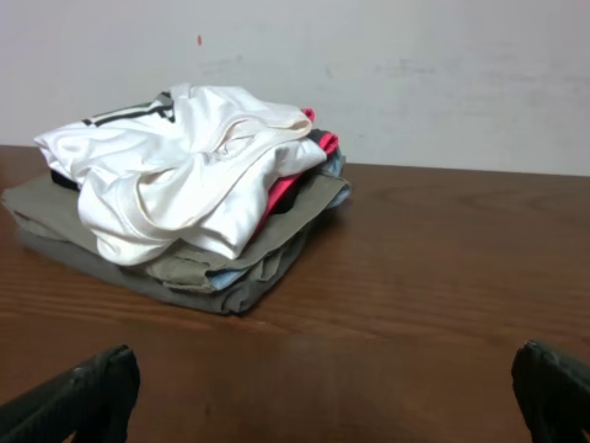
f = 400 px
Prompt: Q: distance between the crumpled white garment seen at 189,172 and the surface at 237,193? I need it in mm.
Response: That's roughly 42mm.

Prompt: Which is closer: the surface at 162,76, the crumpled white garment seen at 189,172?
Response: The crumpled white garment seen at 189,172 sits closer.

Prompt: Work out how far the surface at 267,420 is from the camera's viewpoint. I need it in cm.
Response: 26.3cm, roughly.

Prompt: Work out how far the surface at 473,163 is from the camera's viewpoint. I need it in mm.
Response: Looks like 598mm.

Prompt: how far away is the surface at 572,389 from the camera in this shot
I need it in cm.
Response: Around 7.0cm.

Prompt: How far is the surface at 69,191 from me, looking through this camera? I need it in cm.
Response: Its depth is about 39.4cm.

